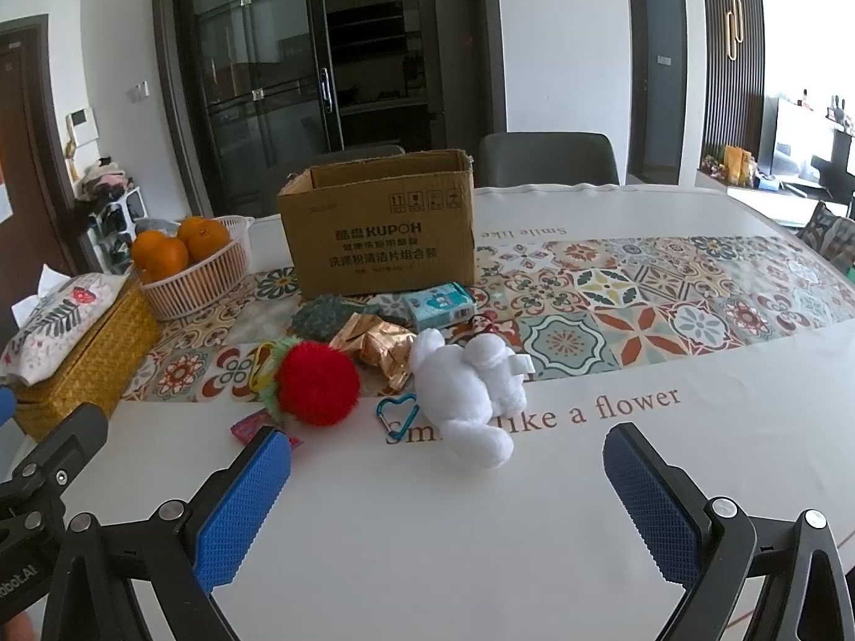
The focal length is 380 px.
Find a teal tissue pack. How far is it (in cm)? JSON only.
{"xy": [440, 302], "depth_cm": 42.0}
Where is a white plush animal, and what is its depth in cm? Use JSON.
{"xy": [472, 396], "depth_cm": 28.5}
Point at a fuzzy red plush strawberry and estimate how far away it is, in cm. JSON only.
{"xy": [316, 383], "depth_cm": 29.0}
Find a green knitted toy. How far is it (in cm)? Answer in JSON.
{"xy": [316, 316], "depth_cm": 41.7}
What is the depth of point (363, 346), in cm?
35.7
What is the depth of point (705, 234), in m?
0.589
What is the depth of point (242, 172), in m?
1.611
